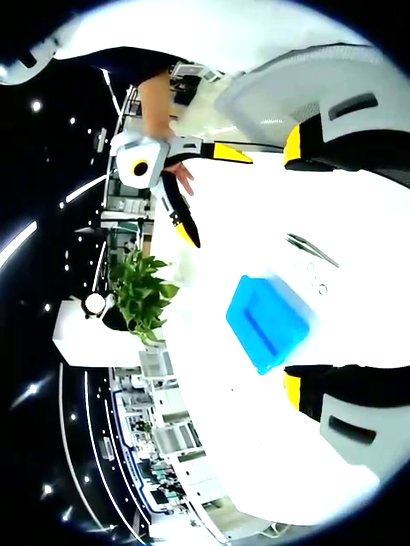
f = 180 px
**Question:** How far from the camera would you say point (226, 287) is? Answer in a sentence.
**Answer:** That's 49.6 cm.

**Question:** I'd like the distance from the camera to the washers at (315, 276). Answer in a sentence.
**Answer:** I'd say 25.0 cm.

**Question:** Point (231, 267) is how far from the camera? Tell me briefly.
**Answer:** Roughly 48.1 cm from the viewpoint.

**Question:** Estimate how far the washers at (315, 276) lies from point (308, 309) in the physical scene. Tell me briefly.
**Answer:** About 5.5 cm, straight-line.

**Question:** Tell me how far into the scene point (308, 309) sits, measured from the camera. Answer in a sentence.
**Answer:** The depth is 25.8 cm.

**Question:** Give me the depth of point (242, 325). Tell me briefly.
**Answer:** Close to 38.2 cm.

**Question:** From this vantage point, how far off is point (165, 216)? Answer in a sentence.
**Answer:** Point (165, 216) sits about 126.8 cm away.

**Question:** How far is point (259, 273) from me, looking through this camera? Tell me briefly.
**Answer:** Roughly 37.8 cm.

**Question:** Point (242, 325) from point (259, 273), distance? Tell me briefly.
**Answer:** ~12.1 cm

